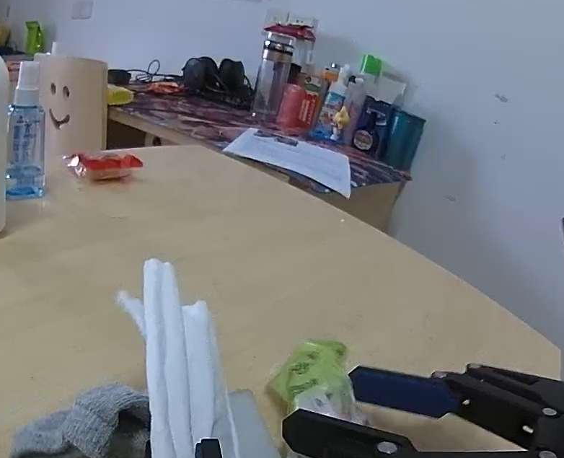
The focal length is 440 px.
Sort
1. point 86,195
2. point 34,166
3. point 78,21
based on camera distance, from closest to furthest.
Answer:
1. point 34,166
2. point 86,195
3. point 78,21

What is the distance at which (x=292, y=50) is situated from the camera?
42.93 inches

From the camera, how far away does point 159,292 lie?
0.143 meters

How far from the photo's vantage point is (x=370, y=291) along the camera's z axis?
14.92 inches

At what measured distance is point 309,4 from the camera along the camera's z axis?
120.5cm

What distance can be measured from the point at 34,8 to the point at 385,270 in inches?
99.29

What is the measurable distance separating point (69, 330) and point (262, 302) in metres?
0.135

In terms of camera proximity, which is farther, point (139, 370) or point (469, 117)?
point (469, 117)

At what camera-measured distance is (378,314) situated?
0.345 metres

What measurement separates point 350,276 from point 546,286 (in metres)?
0.832

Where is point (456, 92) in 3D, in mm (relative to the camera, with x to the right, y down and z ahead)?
(448, -360, 1031)

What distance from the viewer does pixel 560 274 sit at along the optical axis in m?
0.942

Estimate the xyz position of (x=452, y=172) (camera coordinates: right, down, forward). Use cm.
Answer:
(43.4, -16.1, 107.1)

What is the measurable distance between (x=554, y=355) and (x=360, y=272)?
9.66 inches

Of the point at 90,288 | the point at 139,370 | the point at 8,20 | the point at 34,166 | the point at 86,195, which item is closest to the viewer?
the point at 139,370

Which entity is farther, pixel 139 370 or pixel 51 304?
pixel 51 304

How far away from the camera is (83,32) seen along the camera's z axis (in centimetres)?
180.5

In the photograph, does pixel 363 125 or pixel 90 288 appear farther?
pixel 363 125

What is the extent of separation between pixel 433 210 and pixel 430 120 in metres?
0.228

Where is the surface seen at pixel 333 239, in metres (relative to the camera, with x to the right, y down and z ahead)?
(0.054, 0.010, 0.466)

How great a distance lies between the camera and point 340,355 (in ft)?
0.715

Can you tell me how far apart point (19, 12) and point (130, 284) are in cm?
271.7

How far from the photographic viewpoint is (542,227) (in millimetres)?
958
